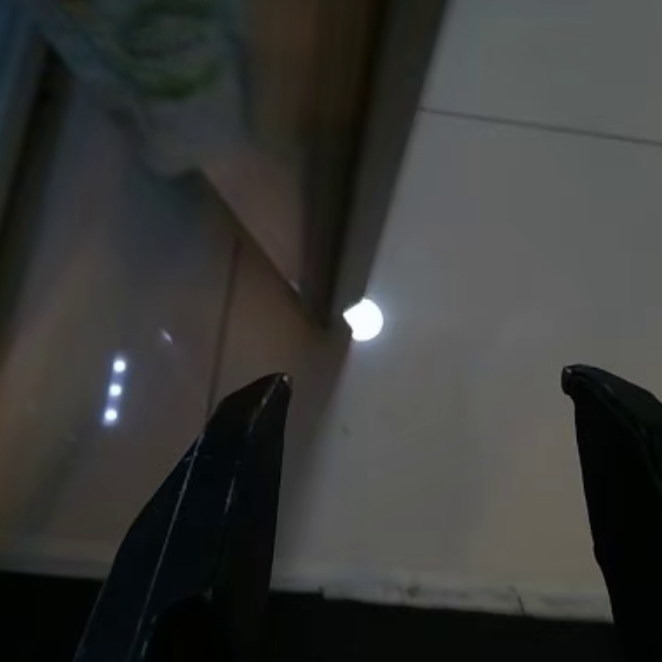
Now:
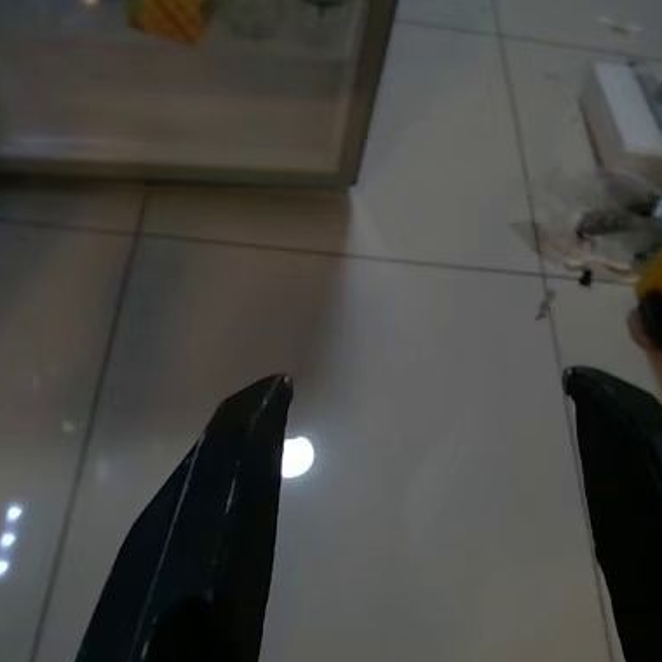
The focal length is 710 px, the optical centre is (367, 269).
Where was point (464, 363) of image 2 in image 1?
[613, 243]
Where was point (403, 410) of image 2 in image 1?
[548, 290]
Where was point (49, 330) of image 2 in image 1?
[177, 191]
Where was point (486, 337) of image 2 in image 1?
[638, 215]
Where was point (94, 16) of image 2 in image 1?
out of view
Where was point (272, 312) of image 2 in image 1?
[408, 180]
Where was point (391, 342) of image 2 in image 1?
[535, 217]
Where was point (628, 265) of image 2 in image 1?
out of view
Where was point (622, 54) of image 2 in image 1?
out of view
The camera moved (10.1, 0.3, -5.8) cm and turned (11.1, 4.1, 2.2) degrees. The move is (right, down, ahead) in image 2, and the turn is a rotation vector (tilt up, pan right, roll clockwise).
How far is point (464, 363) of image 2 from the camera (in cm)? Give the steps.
In image 1: (613, 243)
Lens distortion: small
Without the rotation = (613, 243) rotated by (-11.1, -4.1, -2.2) degrees = (561, 372)
Shift in x = 561 - 464 = 97 px
Pixels from centre = 561 - 367 = 194 px
Depth = (focal length · move right - pixels from centre · move ahead) / shift = (710 · 10.1 - 194 · (-5.8)) / 97 = (7171 - (-1125.2)) / 97 = 8296.2 / 97 = 85.5 cm
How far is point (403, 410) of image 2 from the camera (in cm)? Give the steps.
In image 1: (548, 290)
Lens distortion: small
Without the rotation = (548, 290) rotated by (-11.1, -4.1, -2.2) degrees = (502, 423)
Shift in x = 502 - 403 = 99 px
Pixels from centre = 502 - 367 = 135 px
Depth = (focal length · move right - pixels from centre · move ahead) / shift = (710 · 10.1 - 135 · (-5.8)) / 99 = (7171 - (-783)) / 99 = 7954 / 99 = 80.3 cm
